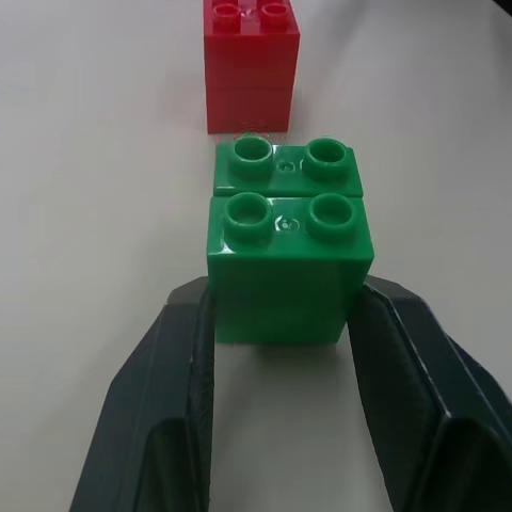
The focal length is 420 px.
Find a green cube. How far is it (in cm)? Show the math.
Pixel: (289, 258)
Opposite edges: (208, 268), (368, 268)
Size in the image = 368 − 208 = 160 px
Actual size ≈ 3.1 cm
Depth = focal length × actual size ÷ size in the image = 420 × 3.1 ÷ 160 = 8.1 cm
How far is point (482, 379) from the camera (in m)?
0.063
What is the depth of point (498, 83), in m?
0.168
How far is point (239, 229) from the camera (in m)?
0.080
